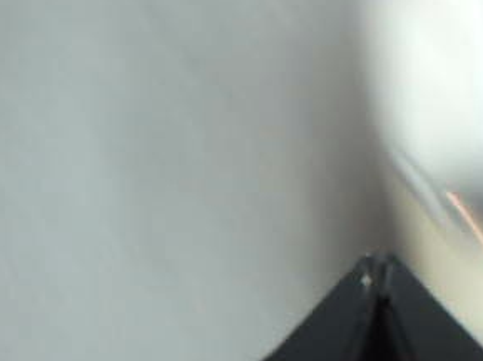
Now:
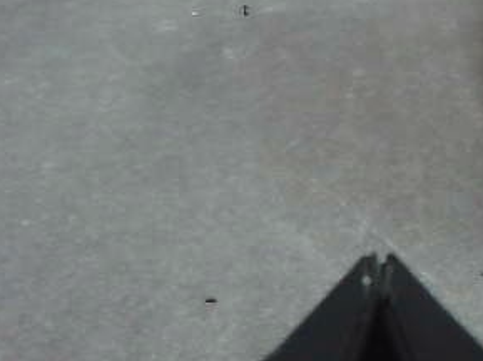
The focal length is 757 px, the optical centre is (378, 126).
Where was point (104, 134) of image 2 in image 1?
[127, 270]
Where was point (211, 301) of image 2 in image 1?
out of view
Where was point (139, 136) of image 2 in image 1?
[155, 271]
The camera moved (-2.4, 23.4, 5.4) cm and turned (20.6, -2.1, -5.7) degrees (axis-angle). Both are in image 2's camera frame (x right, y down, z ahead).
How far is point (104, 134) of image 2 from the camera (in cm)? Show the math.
Match in image 1: (127, 270)
Lens distortion: small
With the camera's turn undone = (127, 270) rotated by (-20.6, 2.1, 5.7) degrees = (95, 553)
Shift in y = 553 - 134 = 419 px
Pixels from centre = 553 - 126 = 427 px
Depth = (focal length * move down - pixels from centre * move ahead) / shift = (757 * 23.4 - 427 * 5.4) / 419 = (17713.8 - 2305.8) / 419 = 15408 / 419 = 36.8 cm
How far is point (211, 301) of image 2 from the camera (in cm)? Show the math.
Match in image 1: out of view, so can't triangulate
Depth: about 27.5 cm
